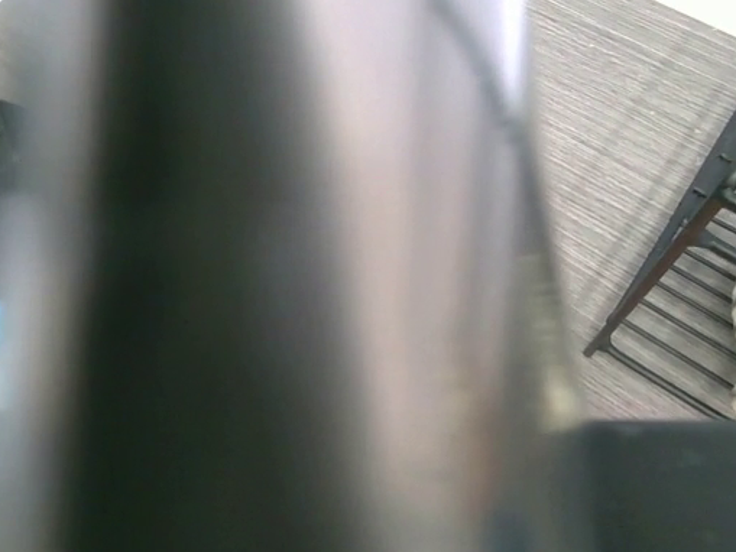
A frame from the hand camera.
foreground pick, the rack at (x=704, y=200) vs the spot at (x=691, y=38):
the rack at (x=704, y=200)
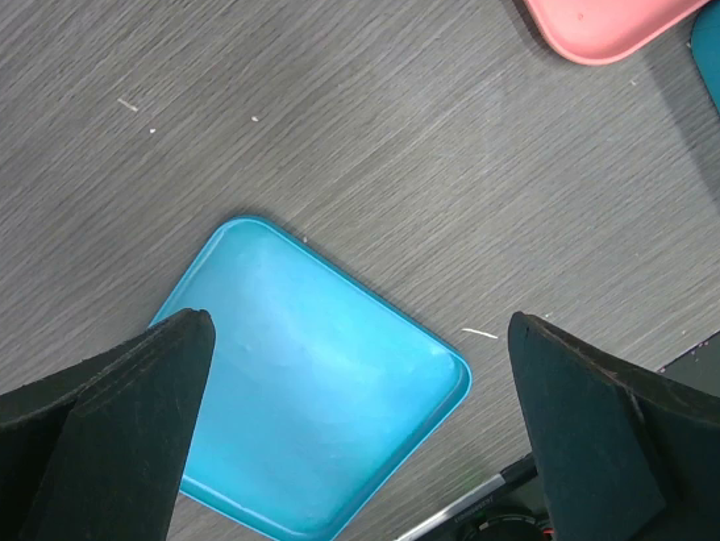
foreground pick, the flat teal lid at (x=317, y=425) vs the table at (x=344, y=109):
the table
